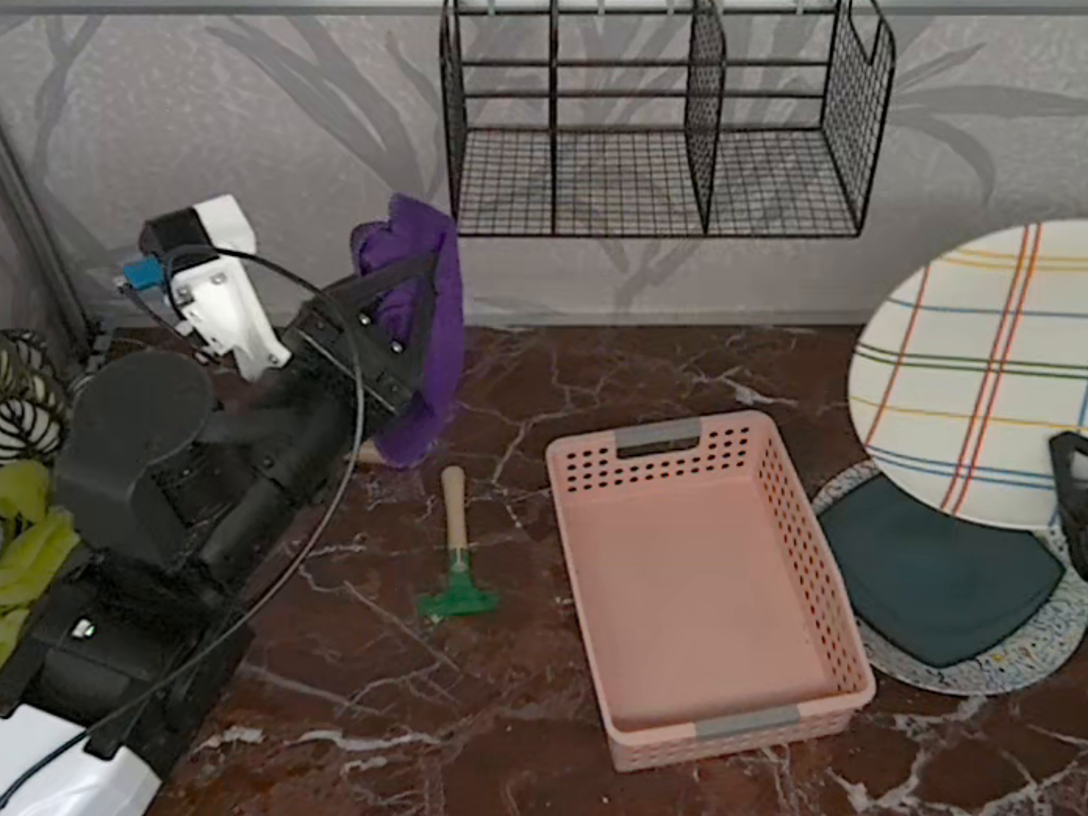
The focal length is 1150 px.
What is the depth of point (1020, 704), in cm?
95.3
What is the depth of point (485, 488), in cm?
109.8
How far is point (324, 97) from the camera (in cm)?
106.3
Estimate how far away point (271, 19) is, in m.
1.00
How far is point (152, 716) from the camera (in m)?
0.47
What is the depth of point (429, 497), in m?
1.08
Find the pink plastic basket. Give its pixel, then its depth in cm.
(707, 574), 102.2 cm
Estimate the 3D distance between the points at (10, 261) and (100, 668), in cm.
80.2
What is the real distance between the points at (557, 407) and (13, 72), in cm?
58.6
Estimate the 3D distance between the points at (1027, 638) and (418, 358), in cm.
65.2
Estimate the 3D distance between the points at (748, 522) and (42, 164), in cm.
75.3
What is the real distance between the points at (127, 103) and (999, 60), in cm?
80.1
